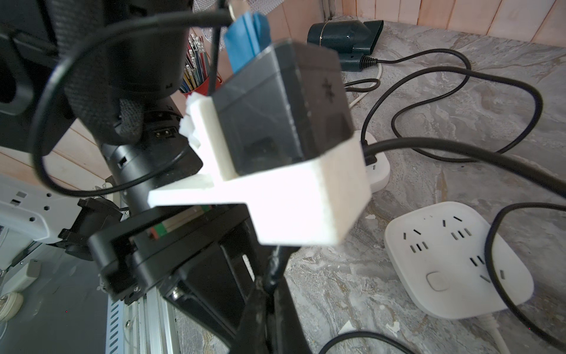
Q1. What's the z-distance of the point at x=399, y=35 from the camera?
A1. The range from the camera to the point at x=399, y=35 is 43.8 cm.

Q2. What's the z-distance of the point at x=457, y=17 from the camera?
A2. The range from the camera to the point at x=457, y=17 is 40.3 cm.

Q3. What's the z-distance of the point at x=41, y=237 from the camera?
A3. The range from the camera to the point at x=41, y=237 is 27.0 cm.

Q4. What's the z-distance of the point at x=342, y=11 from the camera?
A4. The range from the camera to the point at x=342, y=11 is 62.4 cm.

